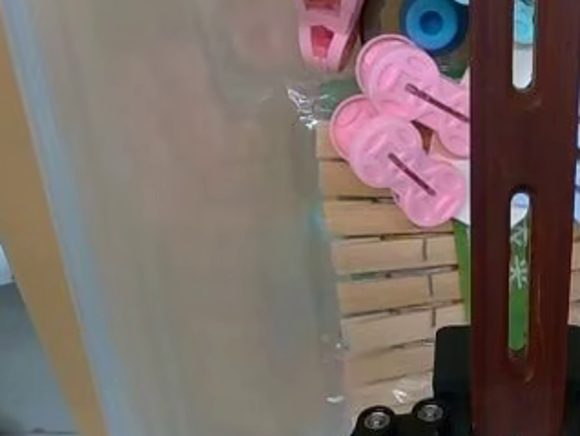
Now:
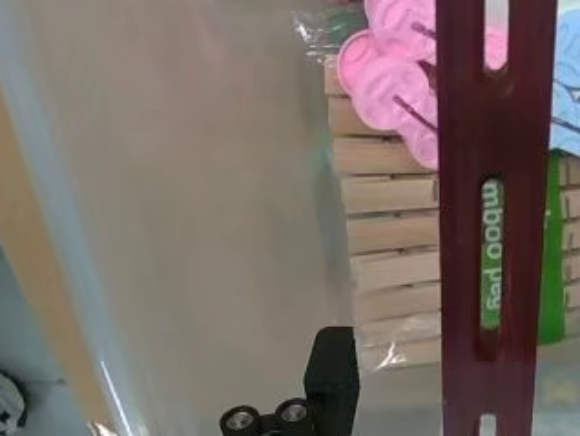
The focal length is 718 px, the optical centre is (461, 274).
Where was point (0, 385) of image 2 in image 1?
out of view
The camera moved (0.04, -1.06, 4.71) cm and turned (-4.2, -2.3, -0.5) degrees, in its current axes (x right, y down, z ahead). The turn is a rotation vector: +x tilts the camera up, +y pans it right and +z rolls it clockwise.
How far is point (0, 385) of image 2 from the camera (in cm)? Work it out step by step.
In image 1: out of view, so can't triangulate
Depth by eye ≈ 105.2 cm
